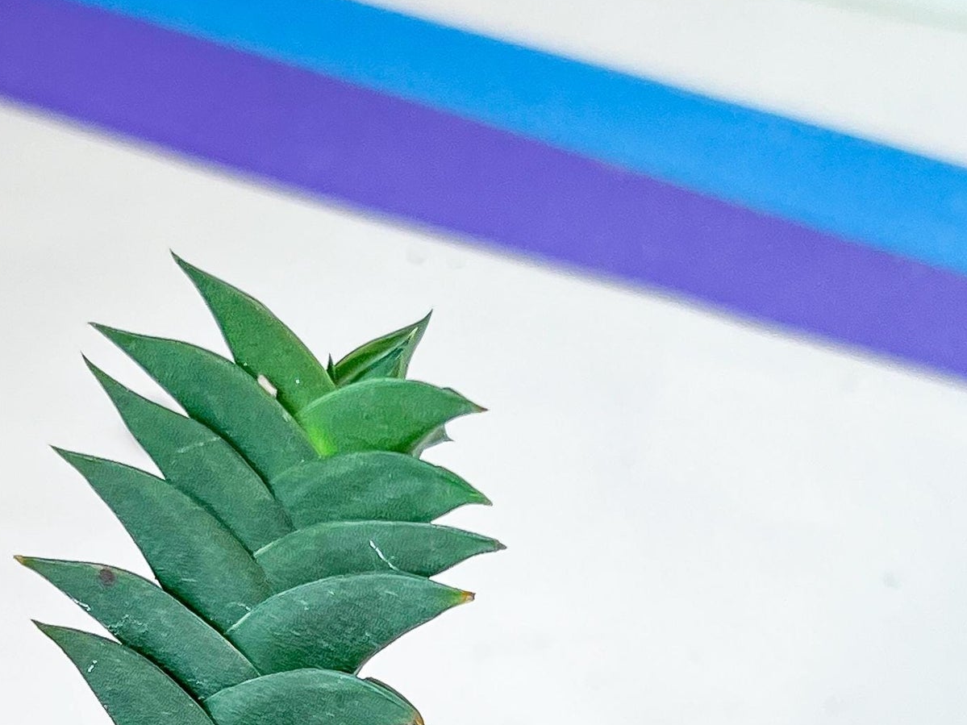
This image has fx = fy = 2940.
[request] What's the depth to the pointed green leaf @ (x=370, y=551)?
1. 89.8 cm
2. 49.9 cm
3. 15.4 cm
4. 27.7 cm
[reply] 4. 27.7 cm
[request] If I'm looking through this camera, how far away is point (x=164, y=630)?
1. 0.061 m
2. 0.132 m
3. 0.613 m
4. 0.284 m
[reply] 4. 0.284 m
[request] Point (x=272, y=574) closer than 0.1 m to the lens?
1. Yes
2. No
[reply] 2. No
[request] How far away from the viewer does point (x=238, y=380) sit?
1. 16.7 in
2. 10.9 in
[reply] 2. 10.9 in
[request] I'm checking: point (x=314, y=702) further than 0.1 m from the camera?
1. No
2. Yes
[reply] 2. Yes
